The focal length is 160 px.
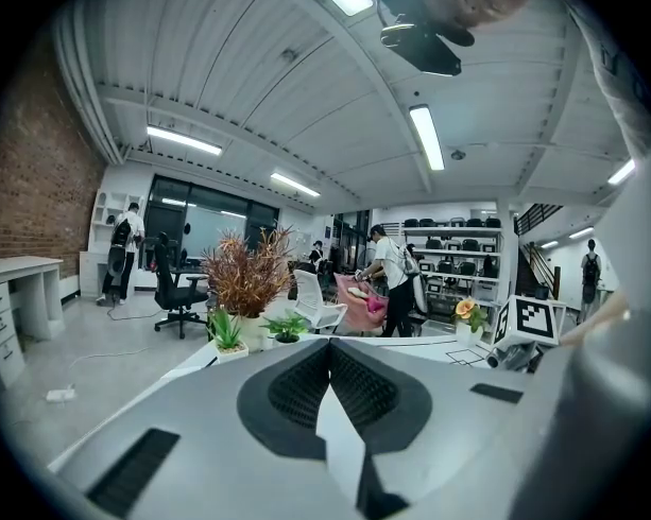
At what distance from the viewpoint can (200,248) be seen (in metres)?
3.317

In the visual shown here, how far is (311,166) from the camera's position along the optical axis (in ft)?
9.256

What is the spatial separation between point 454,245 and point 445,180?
4.183ft

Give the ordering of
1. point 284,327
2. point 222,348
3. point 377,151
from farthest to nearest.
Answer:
point 377,151, point 284,327, point 222,348

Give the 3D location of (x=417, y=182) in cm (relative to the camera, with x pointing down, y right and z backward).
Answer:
(-158.4, 186.2, -280.9)

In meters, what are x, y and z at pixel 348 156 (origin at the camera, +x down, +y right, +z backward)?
(-1.756, 0.394, -2.440)

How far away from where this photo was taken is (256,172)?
3.146 m

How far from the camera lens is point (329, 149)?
2296 millimetres

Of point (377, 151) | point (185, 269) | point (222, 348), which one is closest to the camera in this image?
point (222, 348)

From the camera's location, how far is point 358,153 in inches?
91.30

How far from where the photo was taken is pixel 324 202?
459.0 cm

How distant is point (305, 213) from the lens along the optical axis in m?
4.940

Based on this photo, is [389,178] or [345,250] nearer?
[389,178]

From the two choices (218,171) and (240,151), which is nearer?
(240,151)

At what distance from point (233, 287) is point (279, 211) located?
185.30 inches

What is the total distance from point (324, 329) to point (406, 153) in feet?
9.672

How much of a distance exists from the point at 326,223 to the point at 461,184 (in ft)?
11.894

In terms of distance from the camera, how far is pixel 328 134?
1971 millimetres

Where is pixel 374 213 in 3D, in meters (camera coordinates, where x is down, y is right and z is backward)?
(-1.540, 1.620, -5.112)

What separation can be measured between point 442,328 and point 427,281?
1.006m

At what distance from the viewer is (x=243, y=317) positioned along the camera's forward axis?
0.282 meters

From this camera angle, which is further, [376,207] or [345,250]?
[345,250]

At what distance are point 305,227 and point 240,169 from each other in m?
2.503
